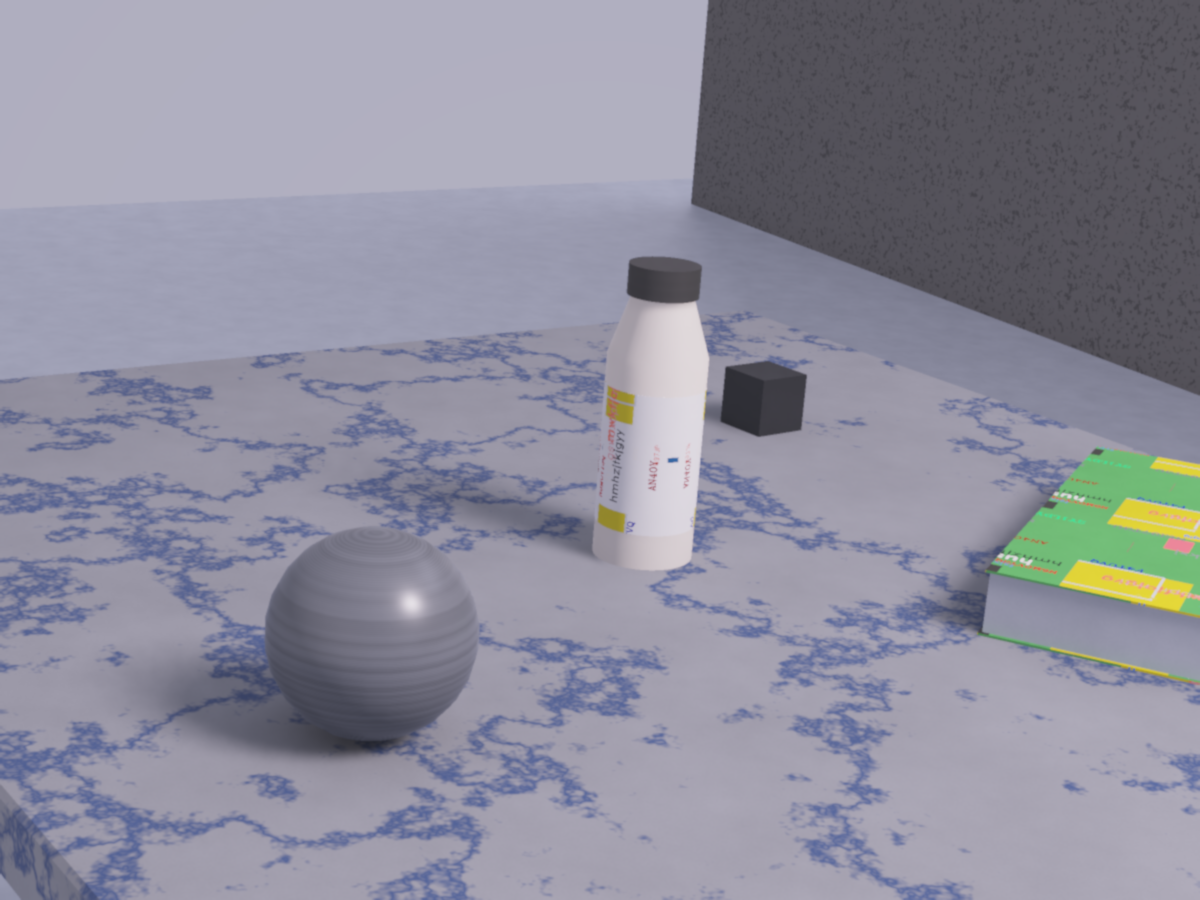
Prompt: The ball located at [371, 633] closer than the cube located at [763, 398]? Write 1 for yes and 0 for no.
Response: 1

Prompt: Relative to the point at [155, 707], how far back does the bottle located at [652, 420] sit? Reply in plain English.
Response: The offset in depth of the bottle located at [652, 420] relative to the point at [155, 707] is 143 mm.

Prompt: Is it the point at [550, 340] or the point at [734, 154] that's closer to the camera? Reply in plain English.
Response: In the comparison between the point at [550, 340] and the point at [734, 154], the closer to the camera is the point at [550, 340].

Prompt: The cube located at [763, 398] and the bottle located at [652, 420]: distance? Reply in plain English.
Response: The cube located at [763, 398] and the bottle located at [652, 420] are 225 mm apart.

Prompt: distance from camera to the point at [646, 489]? Reply in plain English.
Response: From the viewpoint of this photo, the point at [646, 489] is 834 mm away.

Prompt: What depth does the camera see the point at [684, 386] at? Reply in plain English.
Response: The camera is separated from the point at [684, 386] by 825 mm.

Prompt: Give me the range from the camera to the point at [452, 265]. Reply in plain English.
Response: The point at [452, 265] appears at a camera distance of 4754 mm.

Prompt: Estimate the true distance between the point at [550, 340] and the point at [734, 154]. Reply in plain English.
Response: Taking depth into account, the point at [550, 340] and the point at [734, 154] are 4434 mm apart.

